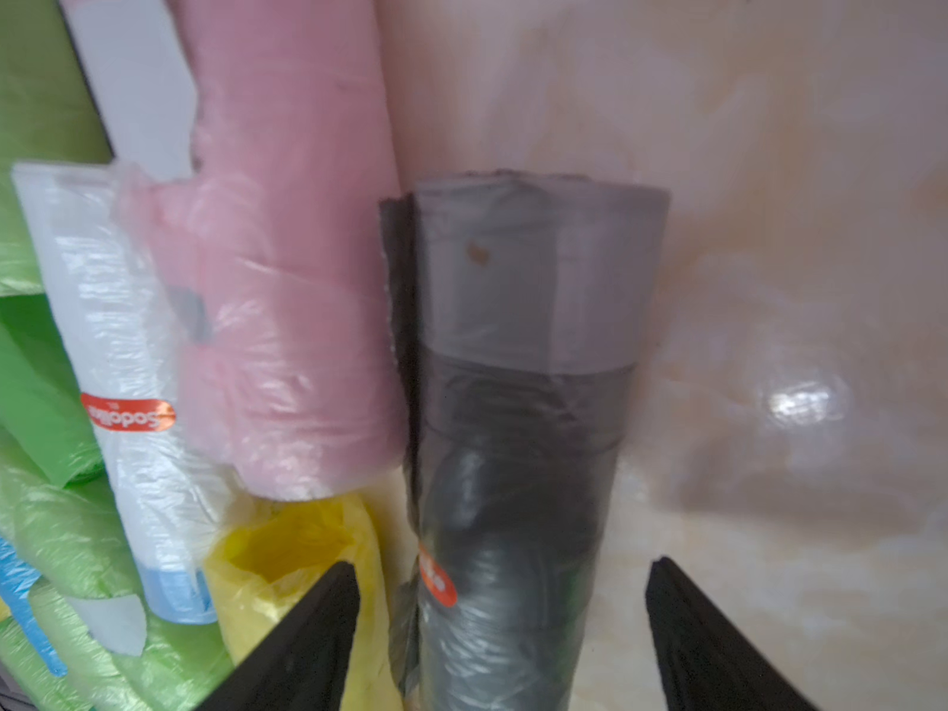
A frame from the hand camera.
How should the TCP move, along its own three axes, to reach the pink roll located at column 260, row 235 in m? Answer in JSON. Count right and up and forward as positive.
Answer: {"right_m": -0.041, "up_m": 0.075, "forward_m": 0.006}
Say whether the red label located at column 435, row 579 is left of the gripper. Answer in JSON.
Answer: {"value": true}
left/right distance from the fingertips to the yellow roll located at column 272, row 559
I need it in m. Answer in JSON. Use signs: + is right.
Answer: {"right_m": -0.070}
Give the along-axis distance from the fingertip plane to the yellow roll located at column 272, row 559. I need it in m. Answer in JSON.
Answer: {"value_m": 0.021}
